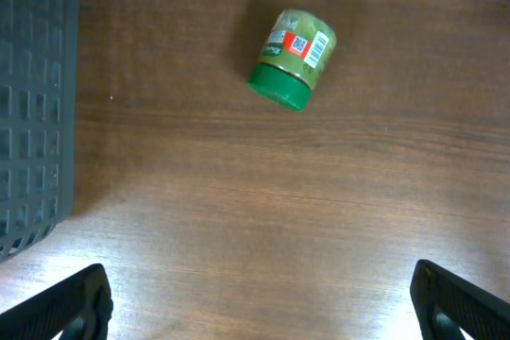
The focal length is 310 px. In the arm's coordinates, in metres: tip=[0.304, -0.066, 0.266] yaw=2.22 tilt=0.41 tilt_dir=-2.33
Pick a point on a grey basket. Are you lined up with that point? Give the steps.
Grey basket: pixel (7, 142)
Where the gripper would land: (277, 187)
Offset right in the image ≈ -0.235 m
Offset up in the image ≈ 0.049 m
Image right, in the arm's axes = (cos(yaw), sin(yaw)) = (cos(2.22), sin(2.22)) = (-0.605, 0.797)
Image up, in the arm's axes = (-sin(yaw), cos(yaw)) = (-0.797, -0.605)
Move = offset right * image right + offset up * image up = -0.235 * (-0.605, 0.797) + 0.049 * (-0.797, -0.605) = (0.103, -0.217) m
Goal = tip + move = (0.304, -0.066) + (0.103, -0.217) = (0.407, -0.283) m
Length of the move = sqrt(0.103^2 + (-0.217)^2) = 0.240 m
Lined up (within 0.02 m)? 0.240 >= 0.02, so no
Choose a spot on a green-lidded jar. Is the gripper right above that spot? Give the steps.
Green-lidded jar: pixel (292, 58)
Where the gripper would land: (277, 187)
Offset right in the image ≈ 0.014 m
Offset up in the image ≈ 0.133 m
Image right, in the arm's axes = (cos(yaw), sin(yaw)) = (cos(2.22), sin(2.22)) = (-0.605, 0.797)
Image up, in the arm's axes = (-sin(yaw), cos(yaw)) = (-0.797, -0.605)
Move = offset right * image right + offset up * image up = 0.014 * (-0.605, 0.797) + 0.133 * (-0.797, -0.605) = (-0.114, -0.069) m
Goal = tip + move = (0.304, -0.066) + (-0.114, -0.069) = (0.190, -0.135) m
Length of the move = sqrt((-0.114)^2 + (-0.069)^2) = 0.133 m
Lined up (within 0.02 m)? 0.133 >= 0.02, so no
